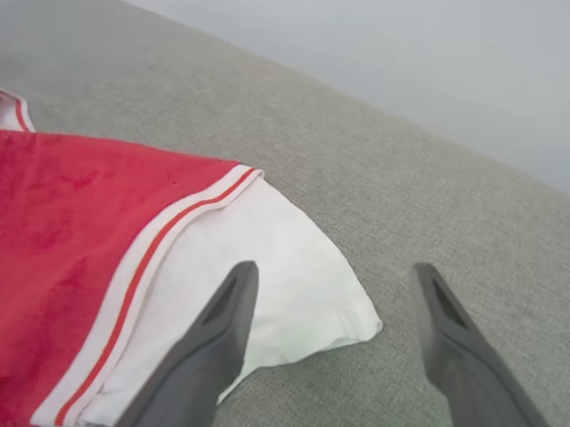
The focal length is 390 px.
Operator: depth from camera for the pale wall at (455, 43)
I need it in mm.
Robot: 399 mm
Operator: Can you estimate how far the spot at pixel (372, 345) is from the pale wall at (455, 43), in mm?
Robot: 361 mm
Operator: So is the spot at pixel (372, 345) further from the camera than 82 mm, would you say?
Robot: yes
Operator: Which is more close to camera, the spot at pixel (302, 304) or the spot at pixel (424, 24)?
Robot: the spot at pixel (302, 304)
